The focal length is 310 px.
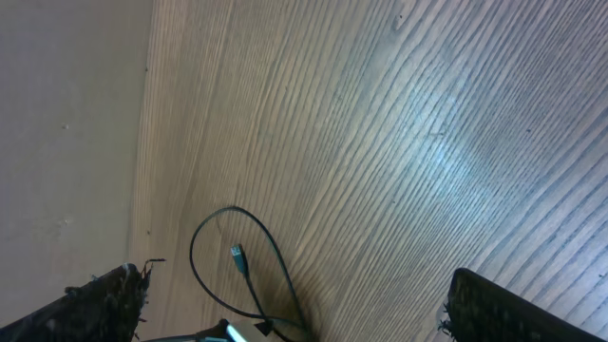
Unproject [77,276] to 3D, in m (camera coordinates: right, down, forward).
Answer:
(-0.468, 0.224, 0.637)

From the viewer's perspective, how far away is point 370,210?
12.88 inches

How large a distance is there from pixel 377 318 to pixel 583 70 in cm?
29.4

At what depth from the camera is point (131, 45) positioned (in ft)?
1.58

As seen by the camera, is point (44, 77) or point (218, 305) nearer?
point (44, 77)

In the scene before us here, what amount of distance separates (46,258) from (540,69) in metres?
0.77

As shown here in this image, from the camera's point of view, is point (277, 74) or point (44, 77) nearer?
point (277, 74)

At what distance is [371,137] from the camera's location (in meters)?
0.31

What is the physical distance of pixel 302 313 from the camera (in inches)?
16.31

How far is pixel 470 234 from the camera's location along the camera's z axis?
0.27 metres

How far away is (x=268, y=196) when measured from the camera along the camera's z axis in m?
0.41

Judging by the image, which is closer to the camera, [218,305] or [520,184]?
[520,184]

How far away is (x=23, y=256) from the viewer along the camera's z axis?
0.53 metres

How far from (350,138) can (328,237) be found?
122mm

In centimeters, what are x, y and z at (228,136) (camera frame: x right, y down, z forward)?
(-10.2, -4.7, 43.3)

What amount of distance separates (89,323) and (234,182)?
37.7cm

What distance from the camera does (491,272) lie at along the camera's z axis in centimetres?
27.0

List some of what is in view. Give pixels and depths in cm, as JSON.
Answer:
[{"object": "small plug", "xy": [238, 256], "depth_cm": 46.8}]
